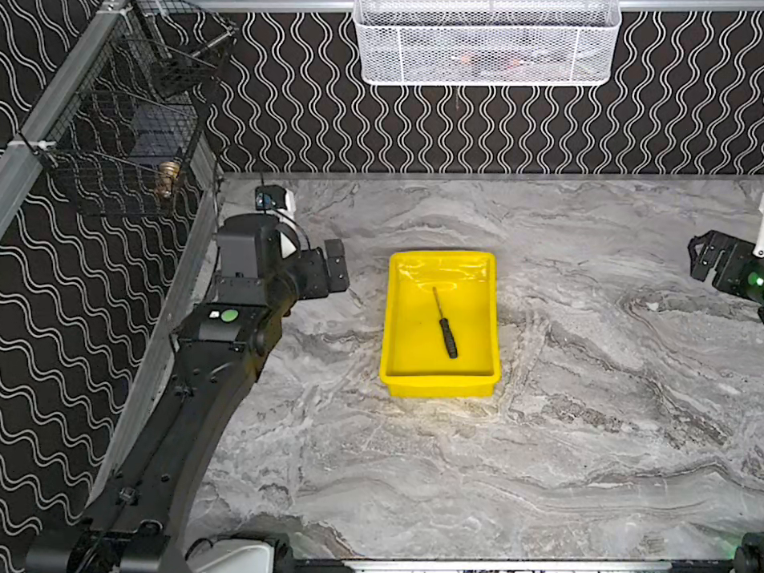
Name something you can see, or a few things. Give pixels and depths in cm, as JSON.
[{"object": "black handled screwdriver", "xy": [451, 350], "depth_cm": 96.4}, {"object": "yellow plastic bin", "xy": [415, 361], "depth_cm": 95.9}]
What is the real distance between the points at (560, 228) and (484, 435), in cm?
43.2
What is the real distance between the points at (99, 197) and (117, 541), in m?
0.640
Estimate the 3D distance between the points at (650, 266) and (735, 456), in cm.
34.8
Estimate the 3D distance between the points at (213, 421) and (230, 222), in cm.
21.6
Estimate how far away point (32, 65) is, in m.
0.754
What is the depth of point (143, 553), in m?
0.400
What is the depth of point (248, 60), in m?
1.062
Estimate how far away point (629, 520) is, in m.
0.823
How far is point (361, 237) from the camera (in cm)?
113.3
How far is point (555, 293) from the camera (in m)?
1.058
